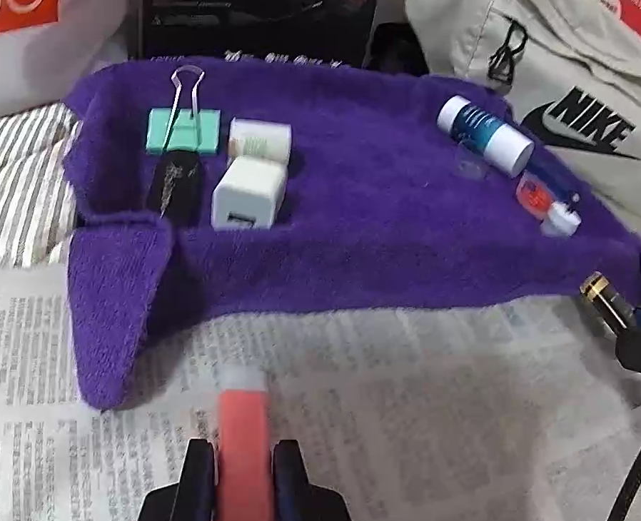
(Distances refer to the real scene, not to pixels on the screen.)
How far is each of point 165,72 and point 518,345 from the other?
0.909ft

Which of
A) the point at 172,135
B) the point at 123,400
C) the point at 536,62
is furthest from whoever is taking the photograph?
the point at 536,62

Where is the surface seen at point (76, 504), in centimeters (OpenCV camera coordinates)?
(-7.1, 7.1, 9.9)

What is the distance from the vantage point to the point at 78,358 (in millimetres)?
120

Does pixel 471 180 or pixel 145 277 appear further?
pixel 471 180

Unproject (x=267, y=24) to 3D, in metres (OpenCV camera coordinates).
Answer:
(-0.037, -0.212, 0.350)

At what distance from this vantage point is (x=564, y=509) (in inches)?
5.32

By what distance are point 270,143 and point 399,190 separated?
84 mm

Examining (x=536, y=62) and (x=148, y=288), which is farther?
(x=536, y=62)

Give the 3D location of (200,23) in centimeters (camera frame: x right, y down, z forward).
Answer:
(-9.1, -21.0, 33.0)

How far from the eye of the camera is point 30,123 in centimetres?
26.4

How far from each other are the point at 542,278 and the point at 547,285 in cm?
1.4

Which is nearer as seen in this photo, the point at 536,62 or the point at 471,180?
the point at 471,180

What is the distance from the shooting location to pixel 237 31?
1.134ft

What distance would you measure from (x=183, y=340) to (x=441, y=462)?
0.10 metres

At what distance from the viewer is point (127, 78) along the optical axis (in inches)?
10.40

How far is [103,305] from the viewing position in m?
0.12

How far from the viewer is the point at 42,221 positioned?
188 millimetres

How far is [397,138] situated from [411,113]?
0.05m

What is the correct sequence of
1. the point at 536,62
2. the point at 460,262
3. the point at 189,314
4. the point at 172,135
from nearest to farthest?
the point at 189,314 → the point at 460,262 → the point at 172,135 → the point at 536,62

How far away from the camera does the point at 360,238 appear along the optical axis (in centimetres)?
16.3

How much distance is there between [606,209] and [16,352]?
361mm

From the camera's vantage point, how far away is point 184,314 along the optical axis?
6.07 inches
